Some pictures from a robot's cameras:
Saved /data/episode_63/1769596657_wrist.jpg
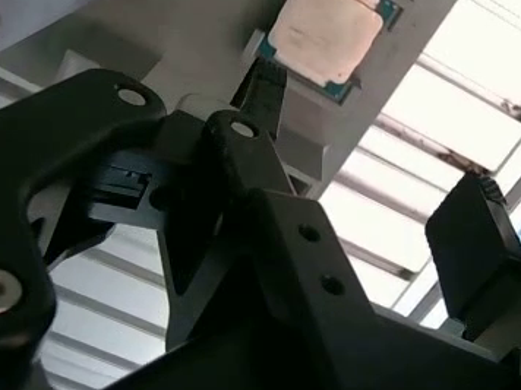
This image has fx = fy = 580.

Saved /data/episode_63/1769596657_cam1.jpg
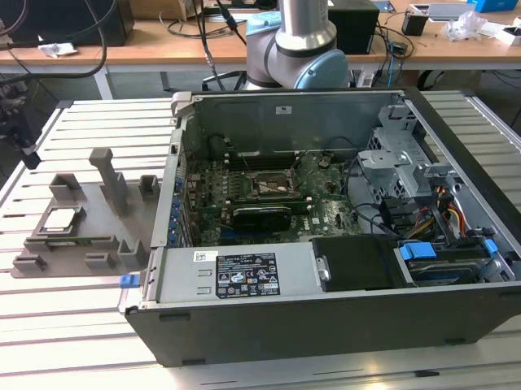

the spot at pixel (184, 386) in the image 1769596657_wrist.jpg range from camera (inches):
2.7
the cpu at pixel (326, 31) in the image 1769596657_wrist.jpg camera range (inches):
10.2
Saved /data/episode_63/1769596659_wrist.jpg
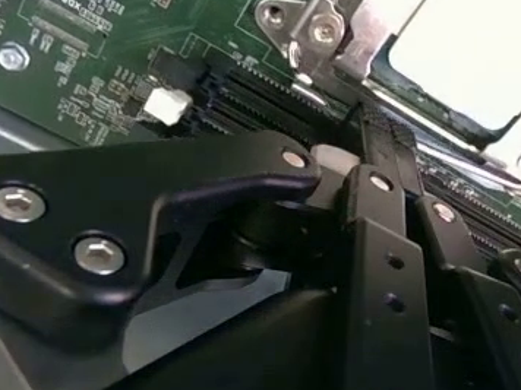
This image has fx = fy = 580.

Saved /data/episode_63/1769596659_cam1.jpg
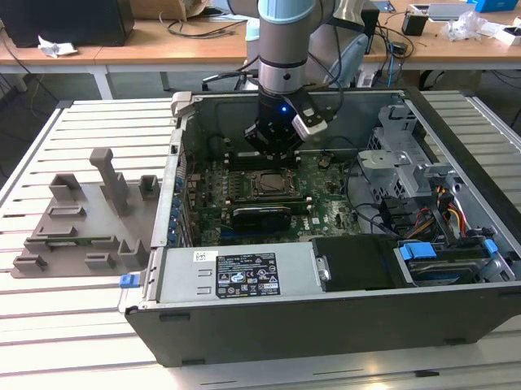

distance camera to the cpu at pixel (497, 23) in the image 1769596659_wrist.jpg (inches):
5.3
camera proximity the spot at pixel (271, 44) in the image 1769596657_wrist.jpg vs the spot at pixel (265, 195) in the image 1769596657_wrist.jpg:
spot at pixel (265, 195) in the image 1769596657_wrist.jpg
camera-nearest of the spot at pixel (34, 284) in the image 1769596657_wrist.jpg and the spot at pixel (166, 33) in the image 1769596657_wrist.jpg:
spot at pixel (34, 284) in the image 1769596657_wrist.jpg
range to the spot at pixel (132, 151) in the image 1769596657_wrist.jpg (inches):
4.1
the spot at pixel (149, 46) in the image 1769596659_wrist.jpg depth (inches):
6.1
